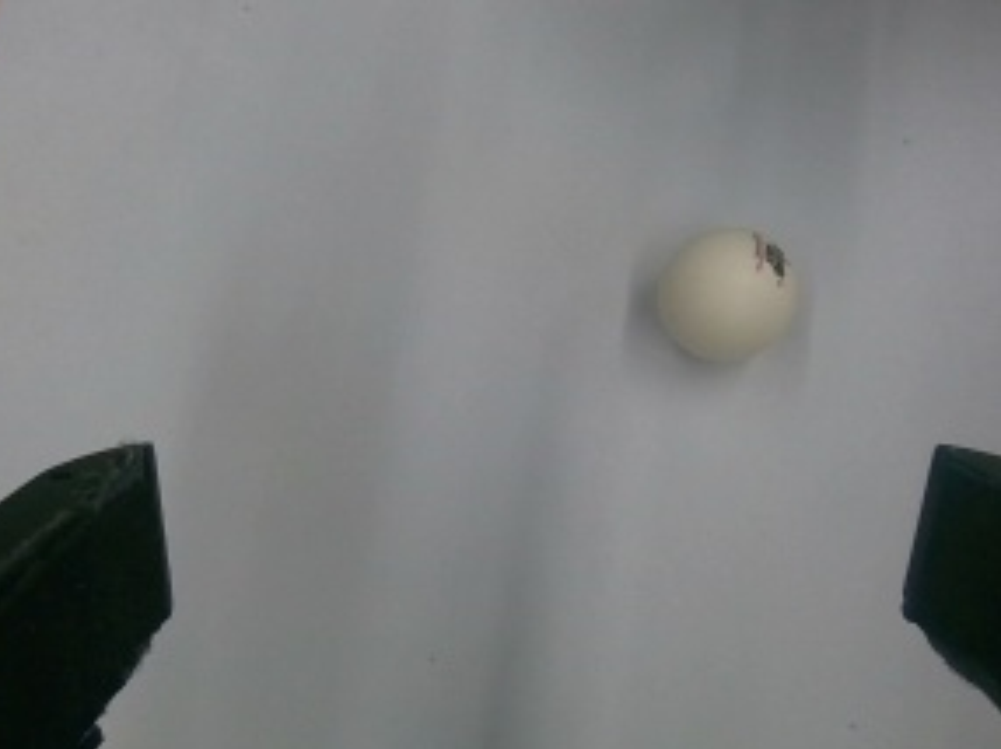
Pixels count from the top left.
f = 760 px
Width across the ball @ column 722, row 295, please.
4.0 cm.
